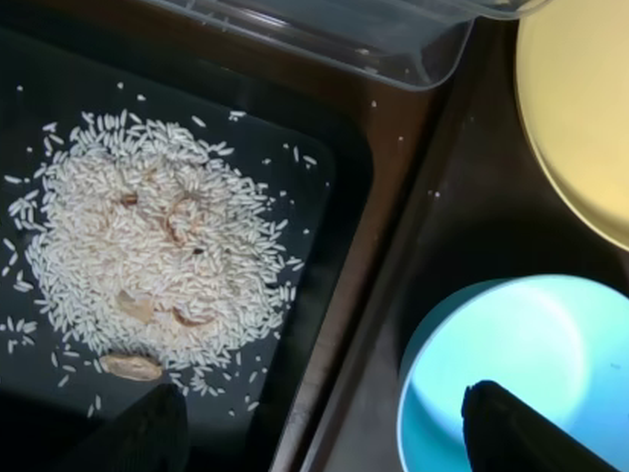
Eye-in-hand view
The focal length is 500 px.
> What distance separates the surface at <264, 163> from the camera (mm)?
226
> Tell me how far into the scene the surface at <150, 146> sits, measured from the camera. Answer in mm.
220
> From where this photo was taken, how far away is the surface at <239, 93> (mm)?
220
